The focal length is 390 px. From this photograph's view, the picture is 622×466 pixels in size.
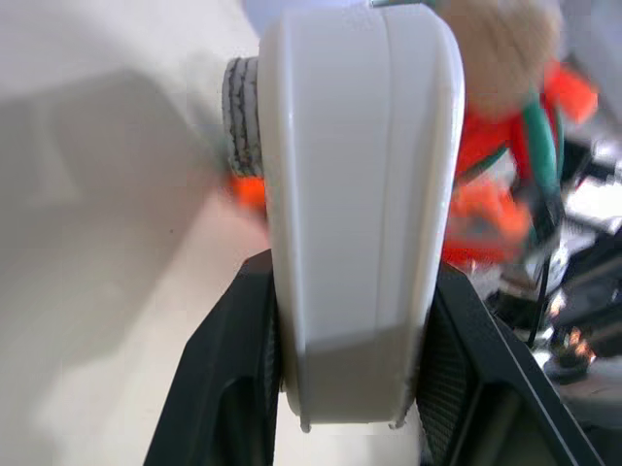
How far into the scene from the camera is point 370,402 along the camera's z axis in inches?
2.96

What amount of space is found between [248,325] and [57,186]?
0.146 m

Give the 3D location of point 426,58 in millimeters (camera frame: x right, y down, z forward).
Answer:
(18, -28, 60)

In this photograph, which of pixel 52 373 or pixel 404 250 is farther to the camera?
pixel 52 373

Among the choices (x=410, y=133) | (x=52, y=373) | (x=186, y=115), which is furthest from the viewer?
(x=186, y=115)

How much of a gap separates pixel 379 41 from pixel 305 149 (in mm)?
21

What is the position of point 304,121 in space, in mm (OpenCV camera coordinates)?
(-1, -18, 60)

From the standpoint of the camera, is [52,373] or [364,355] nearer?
[364,355]

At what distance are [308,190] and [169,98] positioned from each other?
237 millimetres

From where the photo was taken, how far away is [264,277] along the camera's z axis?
0.244 ft

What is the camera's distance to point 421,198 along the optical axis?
6.1 cm

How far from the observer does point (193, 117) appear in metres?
0.275

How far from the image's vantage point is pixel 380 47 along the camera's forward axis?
6.1 cm

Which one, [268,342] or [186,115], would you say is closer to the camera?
[268,342]

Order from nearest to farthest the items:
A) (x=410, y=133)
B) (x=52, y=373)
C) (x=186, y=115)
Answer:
1. (x=410, y=133)
2. (x=52, y=373)
3. (x=186, y=115)

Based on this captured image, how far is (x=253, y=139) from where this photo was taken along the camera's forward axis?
0.214ft

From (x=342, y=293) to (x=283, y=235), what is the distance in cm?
1.4

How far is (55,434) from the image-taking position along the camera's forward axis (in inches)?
4.88

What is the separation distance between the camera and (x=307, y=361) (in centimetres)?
7.0

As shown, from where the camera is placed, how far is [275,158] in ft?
0.204

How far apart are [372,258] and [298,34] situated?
3.9cm

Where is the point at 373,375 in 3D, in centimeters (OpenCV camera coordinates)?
(1.2, 2.6, 7.2)

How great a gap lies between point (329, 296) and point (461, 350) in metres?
0.022
